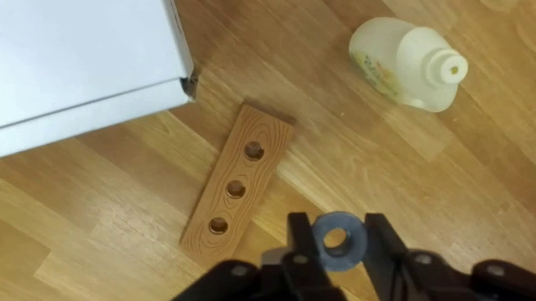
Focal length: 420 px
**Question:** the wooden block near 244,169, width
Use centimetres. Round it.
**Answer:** 4 cm

